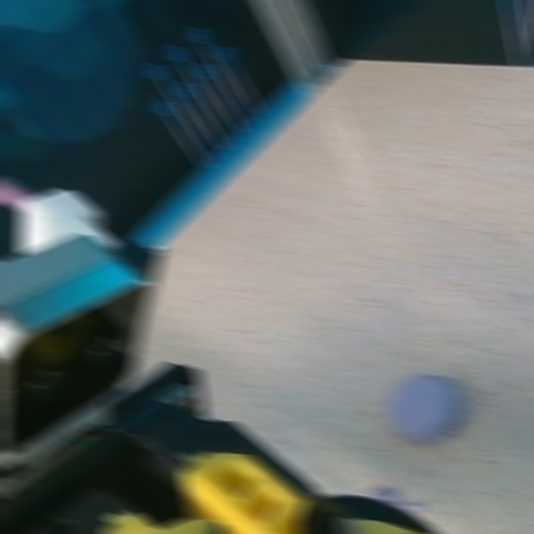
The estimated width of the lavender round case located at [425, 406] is 4.9 centimeters.
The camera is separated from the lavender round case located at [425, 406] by 41.5 centimeters.
